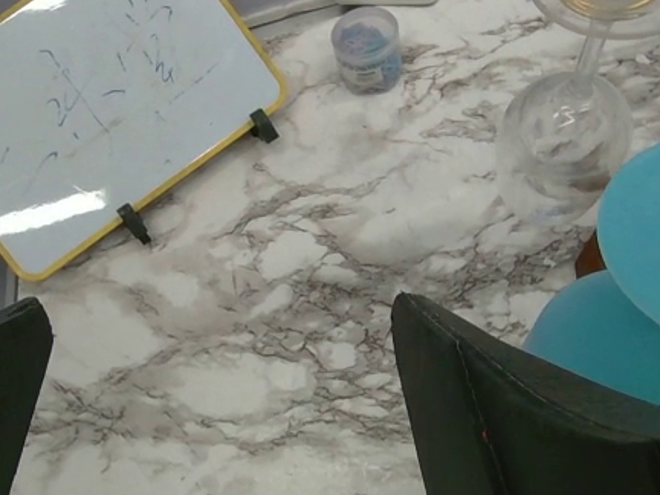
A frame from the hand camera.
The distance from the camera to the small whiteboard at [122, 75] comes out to 539 mm.
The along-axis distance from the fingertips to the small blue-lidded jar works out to 388 mm.
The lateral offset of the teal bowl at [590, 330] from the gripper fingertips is 151 mm right.
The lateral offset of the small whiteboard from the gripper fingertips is 103 mm left.
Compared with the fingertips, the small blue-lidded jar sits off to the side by 115 mm right.
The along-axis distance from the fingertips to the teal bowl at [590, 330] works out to 45 mm.
